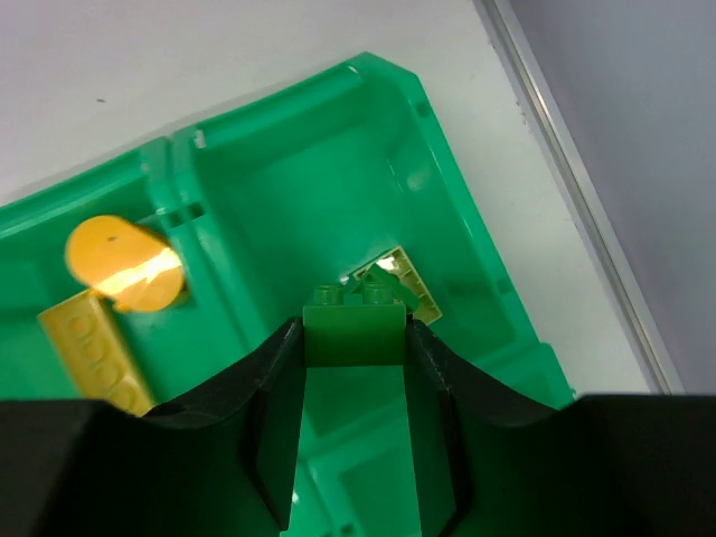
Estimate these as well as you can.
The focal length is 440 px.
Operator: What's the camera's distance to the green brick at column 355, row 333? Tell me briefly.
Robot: 13.9 cm from the camera.
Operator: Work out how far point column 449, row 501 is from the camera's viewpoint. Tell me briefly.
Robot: Maybe 6.9 cm.
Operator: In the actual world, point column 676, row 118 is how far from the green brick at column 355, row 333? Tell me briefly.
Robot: Around 23.7 cm.
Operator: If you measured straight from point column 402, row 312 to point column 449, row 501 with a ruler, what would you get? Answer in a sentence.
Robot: They're about 7.4 cm apart.
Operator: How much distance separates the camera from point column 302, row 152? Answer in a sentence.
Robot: It's 26.8 cm away.
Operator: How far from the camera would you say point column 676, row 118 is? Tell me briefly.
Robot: Somewhere near 24.7 cm.
